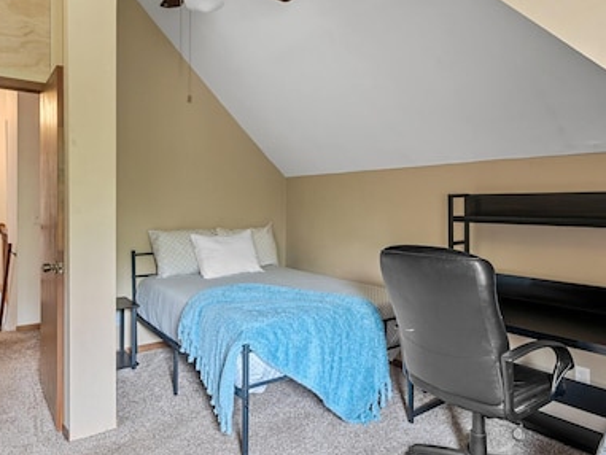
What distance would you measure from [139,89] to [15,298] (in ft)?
7.59

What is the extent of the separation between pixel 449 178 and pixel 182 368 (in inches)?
93.9

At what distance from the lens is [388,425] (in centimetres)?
268

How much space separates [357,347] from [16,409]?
2.06 metres

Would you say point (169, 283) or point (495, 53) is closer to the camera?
point (495, 53)

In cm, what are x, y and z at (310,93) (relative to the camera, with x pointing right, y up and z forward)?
(6, 102, 348)

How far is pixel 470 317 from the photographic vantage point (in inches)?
71.6

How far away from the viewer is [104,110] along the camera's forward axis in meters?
2.46

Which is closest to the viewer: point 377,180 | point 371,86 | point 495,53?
point 495,53

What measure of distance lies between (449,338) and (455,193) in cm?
147

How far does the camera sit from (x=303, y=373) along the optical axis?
99.2 inches

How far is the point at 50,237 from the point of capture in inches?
109

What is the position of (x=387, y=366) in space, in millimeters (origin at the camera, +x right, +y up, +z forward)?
(507, -833, 2825)

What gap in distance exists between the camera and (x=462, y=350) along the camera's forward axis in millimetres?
1896

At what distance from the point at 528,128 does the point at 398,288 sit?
1293mm

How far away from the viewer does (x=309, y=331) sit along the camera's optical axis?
2.54m

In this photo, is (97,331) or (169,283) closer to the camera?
(97,331)

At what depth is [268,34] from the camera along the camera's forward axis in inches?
128

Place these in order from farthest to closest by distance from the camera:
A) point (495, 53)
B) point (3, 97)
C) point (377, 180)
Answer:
1. point (3, 97)
2. point (377, 180)
3. point (495, 53)

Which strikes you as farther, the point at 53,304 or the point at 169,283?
the point at 169,283

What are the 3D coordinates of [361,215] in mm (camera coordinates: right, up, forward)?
(495, 105, 3900)

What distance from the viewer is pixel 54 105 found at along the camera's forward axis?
2.47m

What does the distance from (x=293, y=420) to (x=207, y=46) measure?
295 cm
